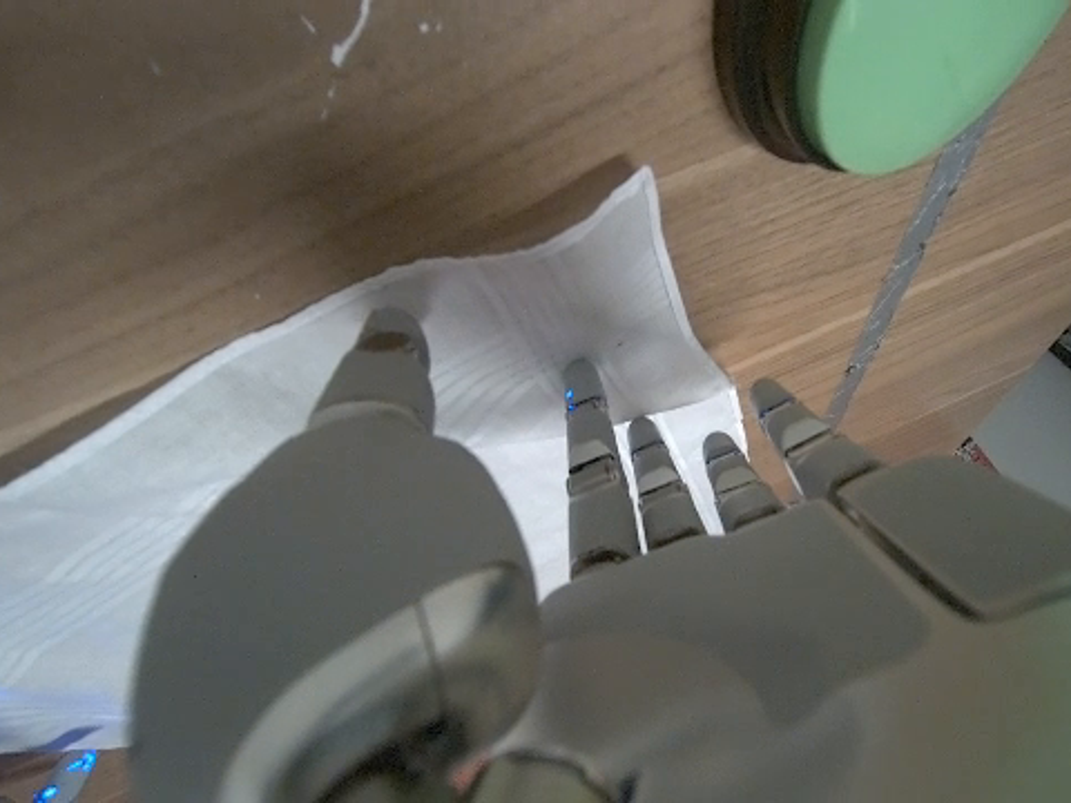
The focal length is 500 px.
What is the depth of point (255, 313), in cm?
13.5
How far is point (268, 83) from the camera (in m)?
0.101
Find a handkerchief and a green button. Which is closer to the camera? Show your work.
Handkerchief: at (235, 420), depth ≈ 15.1 cm
Green button: at (907, 65), depth ≈ 11.6 cm
Comparison: 11.6 < 15.1
Closer: green button
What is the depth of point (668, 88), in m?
0.133
